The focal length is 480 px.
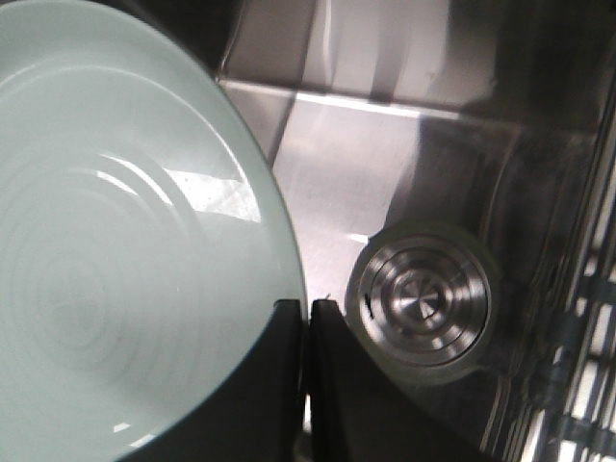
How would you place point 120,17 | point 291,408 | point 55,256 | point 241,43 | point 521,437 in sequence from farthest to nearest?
point 241,43
point 521,437
point 55,256
point 120,17
point 291,408

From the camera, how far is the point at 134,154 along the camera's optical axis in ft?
0.493

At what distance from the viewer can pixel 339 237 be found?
43.2 centimetres

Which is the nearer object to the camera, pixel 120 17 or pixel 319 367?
pixel 319 367

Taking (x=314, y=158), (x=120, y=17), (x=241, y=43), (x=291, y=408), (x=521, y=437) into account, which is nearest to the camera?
(x=291, y=408)

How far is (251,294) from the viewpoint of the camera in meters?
0.140

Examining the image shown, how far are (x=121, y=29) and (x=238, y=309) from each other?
0.085 meters

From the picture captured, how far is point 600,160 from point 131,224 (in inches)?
11.13

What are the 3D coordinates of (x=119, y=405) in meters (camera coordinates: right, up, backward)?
(-0.059, -0.060, -0.152)

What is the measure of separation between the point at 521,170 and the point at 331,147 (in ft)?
0.534

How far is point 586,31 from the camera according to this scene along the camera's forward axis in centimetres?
26.0

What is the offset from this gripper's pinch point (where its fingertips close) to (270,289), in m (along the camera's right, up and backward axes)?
(-0.010, 0.009, -0.017)

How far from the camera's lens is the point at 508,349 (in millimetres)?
356

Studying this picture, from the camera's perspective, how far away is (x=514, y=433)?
344mm

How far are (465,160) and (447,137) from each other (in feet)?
0.079

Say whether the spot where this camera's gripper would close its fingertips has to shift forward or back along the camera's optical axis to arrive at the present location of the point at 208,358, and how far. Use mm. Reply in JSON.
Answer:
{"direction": "forward", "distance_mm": 23}

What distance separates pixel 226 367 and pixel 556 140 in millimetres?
319

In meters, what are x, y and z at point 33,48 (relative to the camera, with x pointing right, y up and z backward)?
(-0.082, 0.050, -0.145)

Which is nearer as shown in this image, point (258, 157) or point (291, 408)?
point (291, 408)

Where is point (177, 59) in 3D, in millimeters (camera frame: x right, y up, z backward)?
(-36, 44, -134)

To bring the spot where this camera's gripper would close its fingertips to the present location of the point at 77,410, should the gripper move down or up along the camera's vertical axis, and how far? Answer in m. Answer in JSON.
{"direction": "down", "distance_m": 0.033}

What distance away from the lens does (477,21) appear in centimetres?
27.9

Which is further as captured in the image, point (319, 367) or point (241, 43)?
point (241, 43)

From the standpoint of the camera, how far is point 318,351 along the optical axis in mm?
93

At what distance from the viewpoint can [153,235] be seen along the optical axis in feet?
0.492

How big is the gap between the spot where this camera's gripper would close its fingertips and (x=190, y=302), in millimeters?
44

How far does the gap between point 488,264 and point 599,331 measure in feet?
0.313
